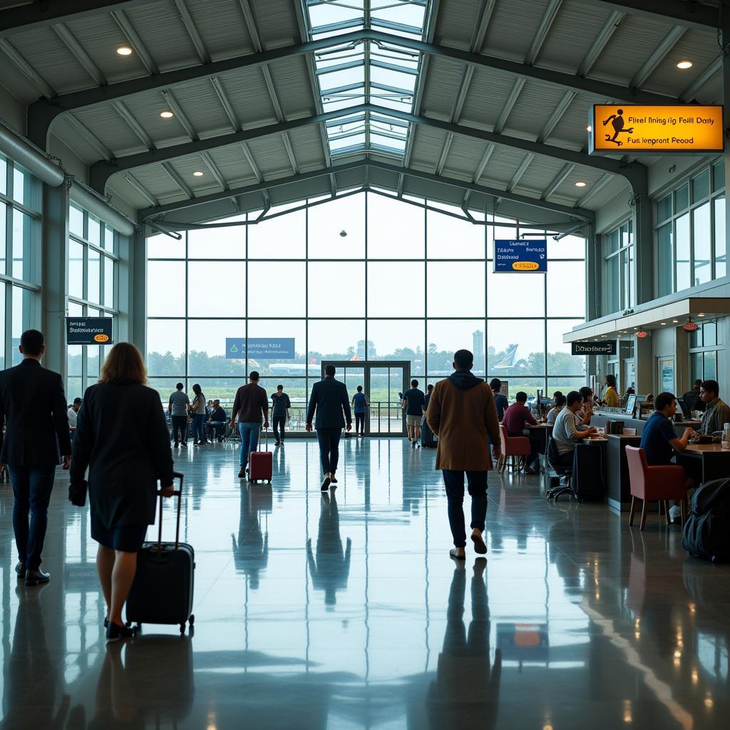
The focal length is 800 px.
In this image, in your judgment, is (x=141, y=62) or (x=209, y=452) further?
(x=209, y=452)

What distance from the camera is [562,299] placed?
23.4m

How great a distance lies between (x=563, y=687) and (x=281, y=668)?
127cm

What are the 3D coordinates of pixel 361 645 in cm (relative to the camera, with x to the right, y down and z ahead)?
(-2, 142, 405)

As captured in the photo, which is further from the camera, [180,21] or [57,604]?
[180,21]

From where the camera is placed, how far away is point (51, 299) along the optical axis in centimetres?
1560

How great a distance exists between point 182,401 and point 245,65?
25.5ft

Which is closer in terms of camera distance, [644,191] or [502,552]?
[502,552]

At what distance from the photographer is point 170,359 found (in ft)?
76.3

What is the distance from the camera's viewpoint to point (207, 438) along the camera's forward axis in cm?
2114

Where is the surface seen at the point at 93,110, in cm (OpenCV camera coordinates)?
(-519, -486, 1534)

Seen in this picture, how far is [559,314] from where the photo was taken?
23.4 metres

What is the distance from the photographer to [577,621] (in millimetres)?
4488

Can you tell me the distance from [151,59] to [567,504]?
1011 centimetres

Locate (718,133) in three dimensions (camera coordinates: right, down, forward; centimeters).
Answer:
(478, -312, 1083)

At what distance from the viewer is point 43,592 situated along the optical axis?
5.10 metres

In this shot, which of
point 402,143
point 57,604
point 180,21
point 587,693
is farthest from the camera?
point 402,143

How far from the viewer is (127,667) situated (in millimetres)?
3734

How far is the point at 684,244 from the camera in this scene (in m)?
16.7

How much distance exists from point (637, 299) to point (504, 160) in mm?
4757

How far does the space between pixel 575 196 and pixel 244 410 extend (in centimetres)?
1375

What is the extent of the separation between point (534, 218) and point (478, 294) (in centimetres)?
270

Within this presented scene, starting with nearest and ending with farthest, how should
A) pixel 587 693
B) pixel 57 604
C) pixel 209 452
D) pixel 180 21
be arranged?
pixel 587 693 < pixel 57 604 < pixel 180 21 < pixel 209 452
